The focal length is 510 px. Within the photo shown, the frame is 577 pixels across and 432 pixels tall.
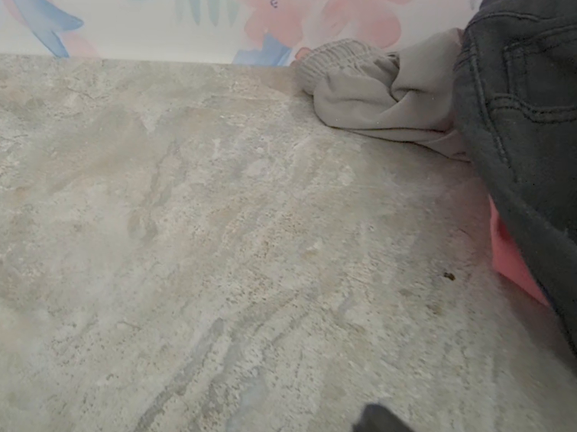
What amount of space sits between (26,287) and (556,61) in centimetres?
29.7

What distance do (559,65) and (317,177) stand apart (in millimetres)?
132

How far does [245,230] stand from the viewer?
308mm

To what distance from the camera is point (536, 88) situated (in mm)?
321

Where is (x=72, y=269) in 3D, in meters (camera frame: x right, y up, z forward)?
(-0.111, -0.029, 0.257)

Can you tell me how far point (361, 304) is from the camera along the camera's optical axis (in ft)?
0.941

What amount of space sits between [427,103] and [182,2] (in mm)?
216

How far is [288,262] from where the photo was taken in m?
0.296

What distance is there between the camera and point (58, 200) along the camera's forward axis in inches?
11.47

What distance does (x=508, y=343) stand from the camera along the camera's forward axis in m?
0.292

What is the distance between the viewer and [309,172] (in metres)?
0.360

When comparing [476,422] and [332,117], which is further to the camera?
[332,117]

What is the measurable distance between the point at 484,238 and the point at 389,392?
12.4 cm

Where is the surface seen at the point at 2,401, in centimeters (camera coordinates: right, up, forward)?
(-11.7, -7.5, 20.1)

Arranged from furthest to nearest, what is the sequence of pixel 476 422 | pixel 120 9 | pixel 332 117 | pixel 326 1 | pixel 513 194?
pixel 326 1
pixel 120 9
pixel 332 117
pixel 513 194
pixel 476 422

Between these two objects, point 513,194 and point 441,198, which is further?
point 441,198

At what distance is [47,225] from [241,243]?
0.111 m

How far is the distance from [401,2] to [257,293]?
320mm

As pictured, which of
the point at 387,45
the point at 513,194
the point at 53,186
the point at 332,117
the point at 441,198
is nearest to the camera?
the point at 513,194

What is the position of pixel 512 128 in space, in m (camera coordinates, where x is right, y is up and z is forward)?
(0.104, 0.044, 0.308)

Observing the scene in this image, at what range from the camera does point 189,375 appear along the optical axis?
23.5cm

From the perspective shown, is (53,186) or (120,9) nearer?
(53,186)

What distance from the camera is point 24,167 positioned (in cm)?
30.5
